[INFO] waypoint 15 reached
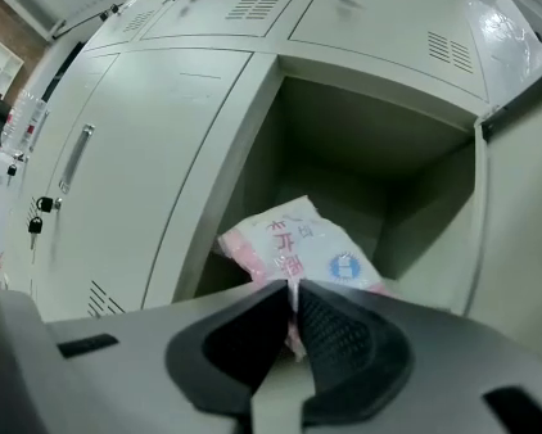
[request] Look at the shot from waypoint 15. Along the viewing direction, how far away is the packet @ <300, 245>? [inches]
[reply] 5.5 inches.
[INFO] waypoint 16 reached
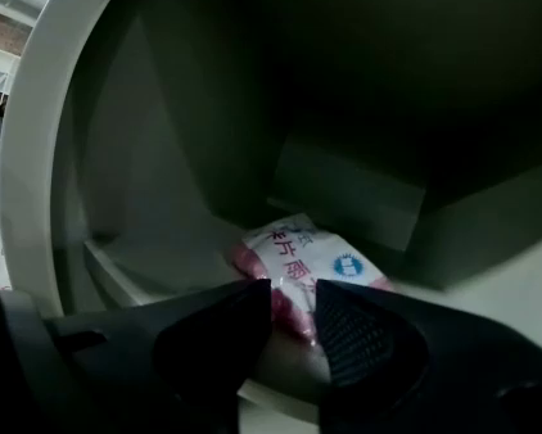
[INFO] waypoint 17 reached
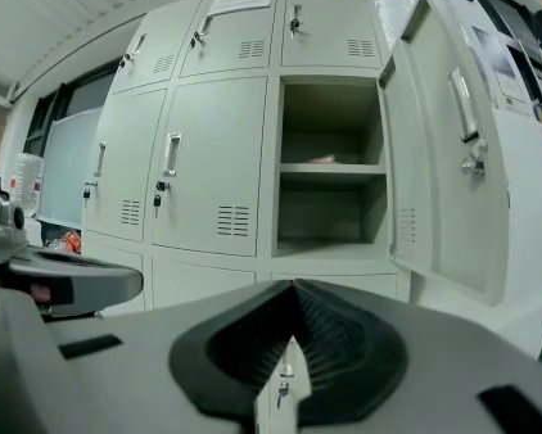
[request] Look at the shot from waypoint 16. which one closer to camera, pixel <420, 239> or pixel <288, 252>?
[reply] Pixel <288, 252>.
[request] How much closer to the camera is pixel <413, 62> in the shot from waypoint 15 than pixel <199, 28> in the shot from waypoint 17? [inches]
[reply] 11.3 inches.
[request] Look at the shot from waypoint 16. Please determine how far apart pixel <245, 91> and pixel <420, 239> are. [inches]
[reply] 14.8 inches.
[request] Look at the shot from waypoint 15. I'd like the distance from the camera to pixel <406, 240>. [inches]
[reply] 13.5 inches.
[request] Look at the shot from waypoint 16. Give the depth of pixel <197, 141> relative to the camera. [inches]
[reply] 6.8 inches.
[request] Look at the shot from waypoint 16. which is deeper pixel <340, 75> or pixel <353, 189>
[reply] Pixel <353, 189>.
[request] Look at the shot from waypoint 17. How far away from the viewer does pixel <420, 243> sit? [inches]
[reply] 9.7 inches.
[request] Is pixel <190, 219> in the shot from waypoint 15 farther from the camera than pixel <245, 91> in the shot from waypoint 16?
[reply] No.
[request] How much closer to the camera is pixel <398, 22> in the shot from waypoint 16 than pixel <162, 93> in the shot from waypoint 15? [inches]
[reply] 4.6 inches.
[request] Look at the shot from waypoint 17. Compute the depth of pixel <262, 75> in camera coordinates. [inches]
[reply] 15.5 inches.
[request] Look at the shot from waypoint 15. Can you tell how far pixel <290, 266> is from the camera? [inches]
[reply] 5.3 inches.
